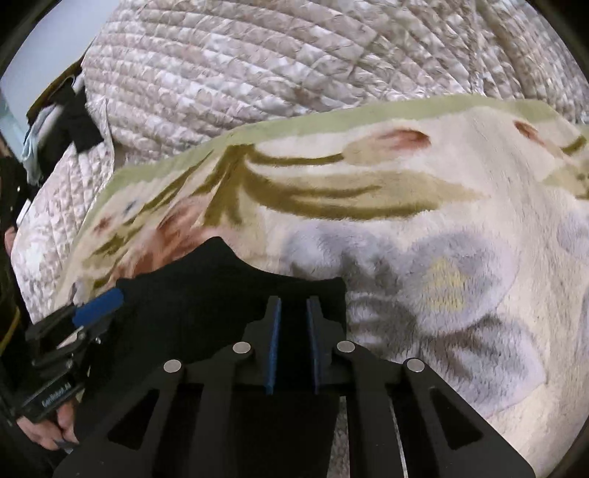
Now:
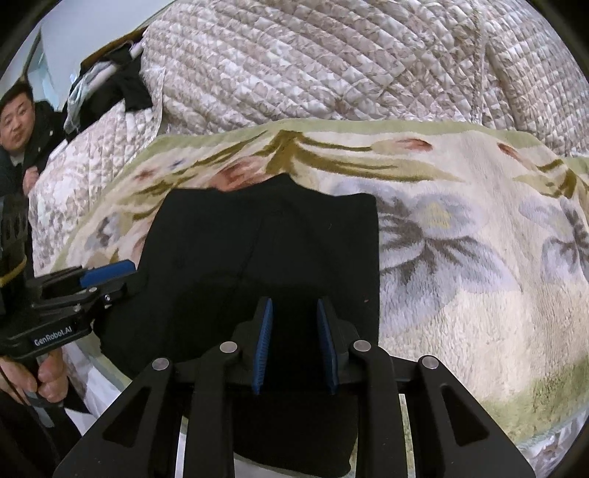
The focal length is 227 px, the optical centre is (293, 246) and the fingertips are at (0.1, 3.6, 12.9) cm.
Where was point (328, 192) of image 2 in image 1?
[277, 256]
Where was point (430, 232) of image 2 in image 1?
[429, 324]
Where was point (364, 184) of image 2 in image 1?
[330, 235]
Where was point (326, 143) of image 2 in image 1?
[282, 158]
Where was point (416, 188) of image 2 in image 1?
[411, 230]
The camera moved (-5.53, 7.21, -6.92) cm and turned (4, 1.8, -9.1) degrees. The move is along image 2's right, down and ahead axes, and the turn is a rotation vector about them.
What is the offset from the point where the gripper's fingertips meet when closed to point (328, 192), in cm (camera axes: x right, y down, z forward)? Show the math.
In image 1: (277, 256)
Lens distortion: small
Without the rotation = (277, 256) rotated by (-4, -1.8, 9.1) degrees = (267, 269)
Shift in y = 269 - 192 = 77 px
Pixels from centre = 269 - 246 = 23 px
Depth = (focal length * move down - pixels from centre * move ahead) / shift = (227 * 7.21 - 23 * (-6.92)) / 77 = (1636.67 - (-159.16)) / 77 = 1795.83 / 77 = 23.3 cm
Right of the camera ≈ 3.7 cm
Down from the camera ≈ -5.7 cm
From the fingertips = (right, down, depth) - fingertips = (3.7, -5.7, 23.3) - (0.1, 3.6, 12.9) = (3.6, -9.3, 10.4) cm
Would the fingertips close on that exact spot? no
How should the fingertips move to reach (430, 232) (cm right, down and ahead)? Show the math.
In image 1: (429, 324)
Lens distortion: too large to triangulate
Depth ≈ 16.9 cm
Right of the camera ≈ 11.8 cm
Down from the camera ≈ -1.2 cm
From the fingertips = (right, down, depth) - fingertips = (11.8, -1.2, 16.9) - (0.1, 3.6, 12.9) = (11.7, -4.8, 4.0) cm
Would the fingertips close on that exact spot? no
